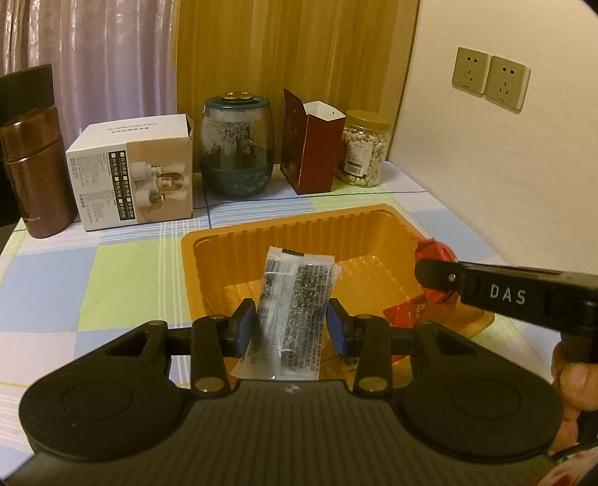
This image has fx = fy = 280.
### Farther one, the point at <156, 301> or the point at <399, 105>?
point at <399, 105>

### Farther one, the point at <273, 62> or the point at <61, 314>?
point at <273, 62>

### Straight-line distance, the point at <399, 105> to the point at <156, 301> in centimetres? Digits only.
65

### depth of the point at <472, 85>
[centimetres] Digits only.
39

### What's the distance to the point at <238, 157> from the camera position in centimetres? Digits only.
40

